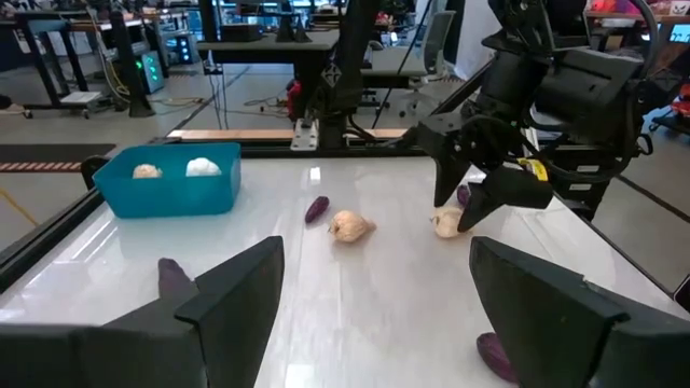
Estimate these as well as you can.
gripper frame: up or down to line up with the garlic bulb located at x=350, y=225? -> Down.
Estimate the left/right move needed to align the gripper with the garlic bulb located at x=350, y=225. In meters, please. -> 0.008 m left.
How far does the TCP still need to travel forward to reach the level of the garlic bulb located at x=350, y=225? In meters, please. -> 0.308 m.
